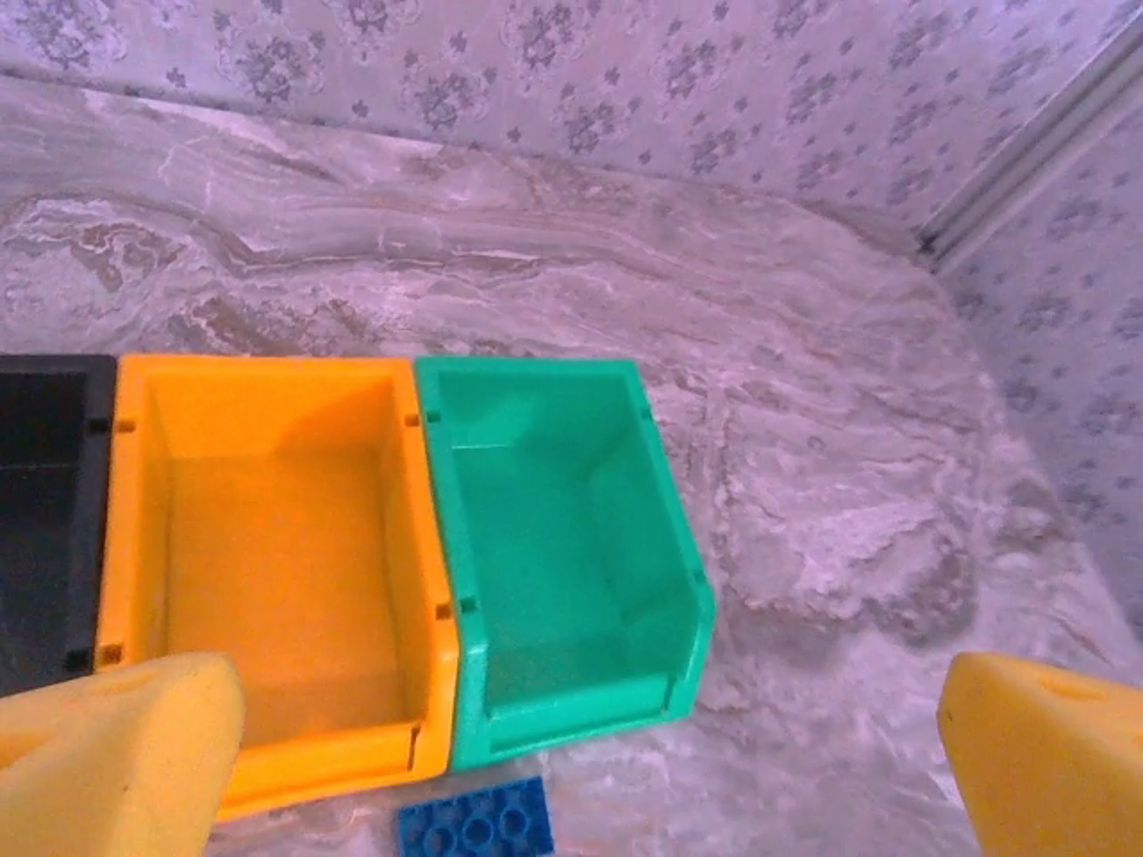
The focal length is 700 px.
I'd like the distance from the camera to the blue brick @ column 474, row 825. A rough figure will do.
30 centimetres.
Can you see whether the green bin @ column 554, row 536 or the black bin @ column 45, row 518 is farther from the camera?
The green bin.
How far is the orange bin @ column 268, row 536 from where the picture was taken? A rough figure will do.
34 centimetres.
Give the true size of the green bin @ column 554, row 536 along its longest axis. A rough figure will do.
18 centimetres.
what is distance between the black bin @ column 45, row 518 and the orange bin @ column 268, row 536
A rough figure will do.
9 centimetres.
